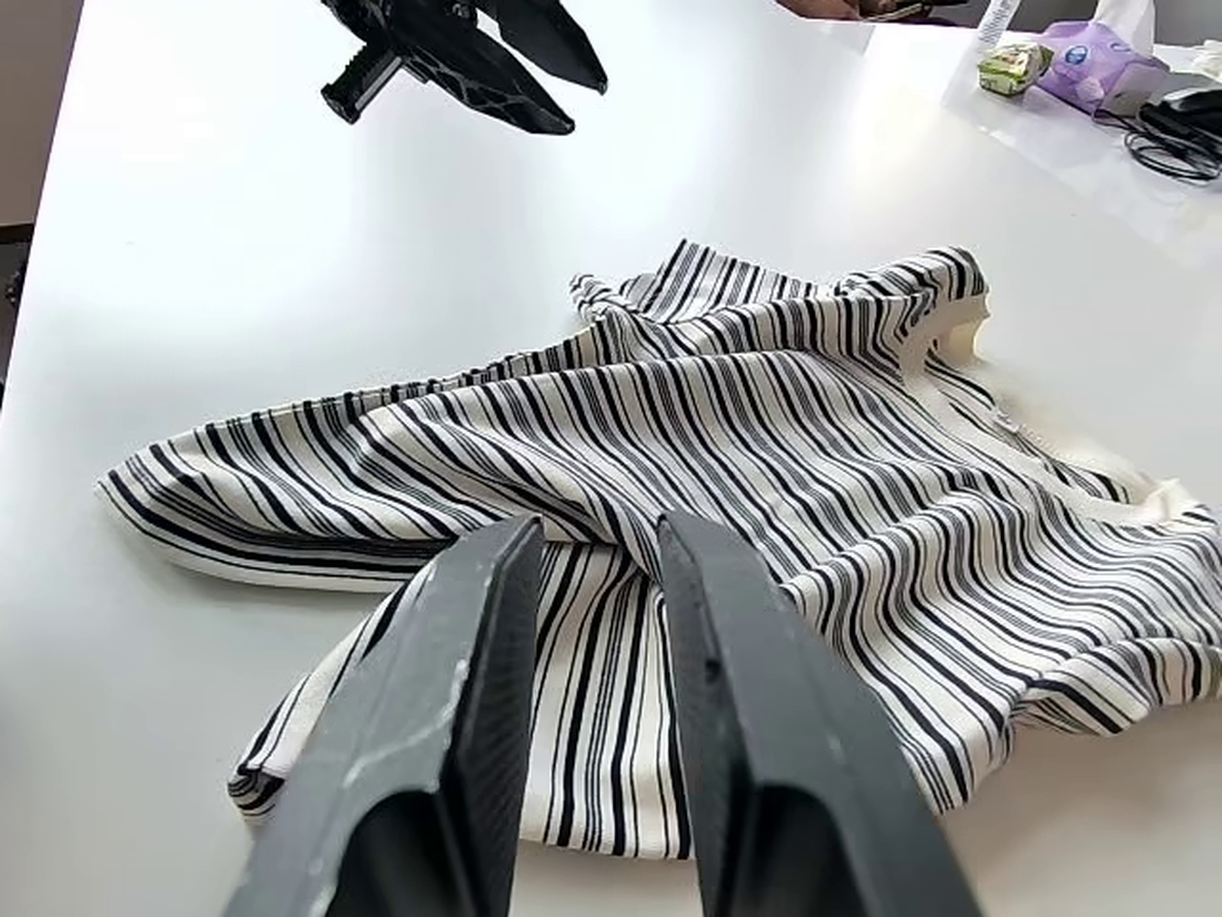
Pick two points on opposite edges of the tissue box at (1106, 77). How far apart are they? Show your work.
Real size ≈ 14.0 cm
Endpoints: (1043, 37), (1144, 102)
Size in the image = sqrt((1144 - 1043)^2 + (102 - 37)^2) = 120 px
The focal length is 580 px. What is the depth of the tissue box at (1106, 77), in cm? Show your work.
Depth = focal length * real size / size in the image = 580 * 14.0 / 120 = 67.7 cm
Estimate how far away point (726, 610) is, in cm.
6.9
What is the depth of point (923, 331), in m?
0.323
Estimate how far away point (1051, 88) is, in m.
0.693
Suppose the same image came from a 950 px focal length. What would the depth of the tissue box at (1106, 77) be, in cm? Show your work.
Depth = focal length * real size / size in the image = 950 * 14.0 / 120 = 110.8 cm
